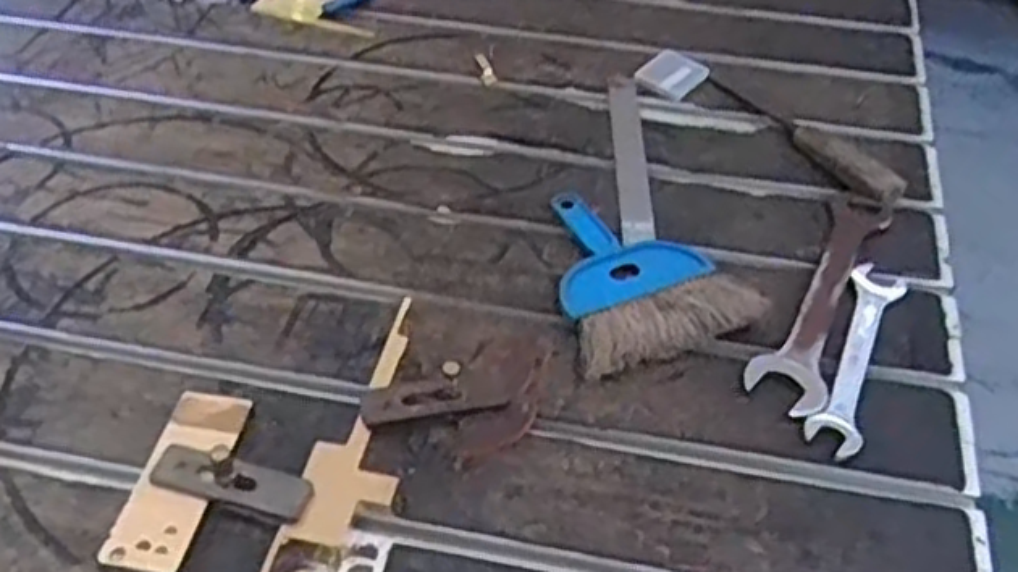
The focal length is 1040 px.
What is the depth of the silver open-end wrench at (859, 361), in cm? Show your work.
Opposite edges: (898, 278), (840, 461)
Actual size across the view: about 13.7 cm
Size in pixels = sqrt((898 - 840)^2 + (461 - 278)^2) = 192 px
Distance = focal length * actual size / size in pixels = 1040 * 13.7 / 192 = 74.2 cm
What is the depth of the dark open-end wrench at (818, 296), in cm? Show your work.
Opposite edges: (892, 210), (789, 417)
Actual size across the view: about 17.3 cm
Size in pixels = sqrt((892 - 789)^2 + (417 - 210)^2) = 231 px
Distance = focal length * actual size / size in pixels = 1040 * 17.3 / 231 = 77.9 cm
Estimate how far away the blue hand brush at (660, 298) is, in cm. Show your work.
Opposite edges: (558, 300), (770, 301)
Actual size across the view: about 16.2 cm
Size in pixels = sqrt((770 - 558)^2 + (301 - 300)^2) = 212 px
Distance = focal length * actual size / size in pixels = 1040 * 16.2 / 212 = 79.5 cm
